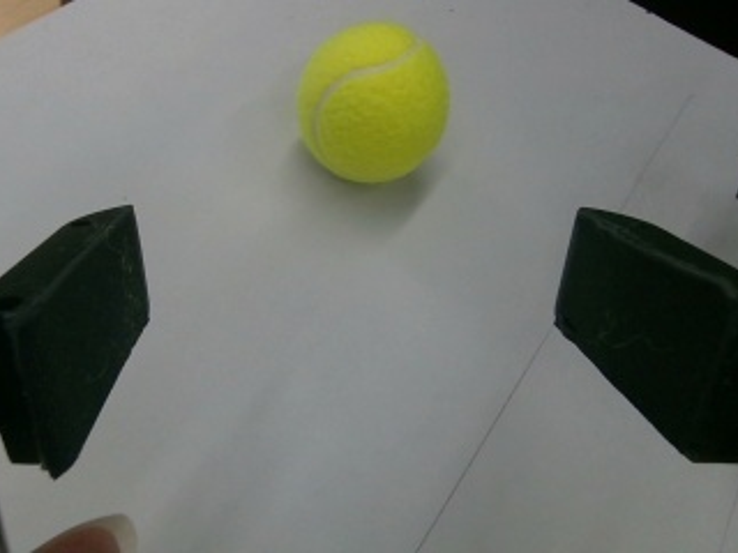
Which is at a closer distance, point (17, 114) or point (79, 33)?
point (17, 114)

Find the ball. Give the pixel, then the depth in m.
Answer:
(374, 102), 0.194 m

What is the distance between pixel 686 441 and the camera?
7.6cm

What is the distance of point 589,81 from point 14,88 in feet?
1.056

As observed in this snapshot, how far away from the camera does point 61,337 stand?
0.222ft

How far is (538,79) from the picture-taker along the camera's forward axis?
1.023 ft

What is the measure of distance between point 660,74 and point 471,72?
0.133 metres

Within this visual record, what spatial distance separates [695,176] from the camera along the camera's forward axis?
30.0 centimetres

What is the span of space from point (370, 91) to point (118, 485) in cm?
16.8

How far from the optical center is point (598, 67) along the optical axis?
0.330 metres

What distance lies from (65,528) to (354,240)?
0.152 m

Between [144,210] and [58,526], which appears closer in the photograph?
[58,526]

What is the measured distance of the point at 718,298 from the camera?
7.1 cm

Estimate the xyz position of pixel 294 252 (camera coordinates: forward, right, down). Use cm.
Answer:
(21.6, -3.3, -1.1)

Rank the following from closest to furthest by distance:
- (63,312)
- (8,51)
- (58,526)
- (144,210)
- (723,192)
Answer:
(63,312)
(58,526)
(144,210)
(8,51)
(723,192)

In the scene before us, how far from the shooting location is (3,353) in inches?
2.40

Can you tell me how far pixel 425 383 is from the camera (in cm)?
20.4

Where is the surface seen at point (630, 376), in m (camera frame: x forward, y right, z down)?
(0.085, 0.042, 0.016)
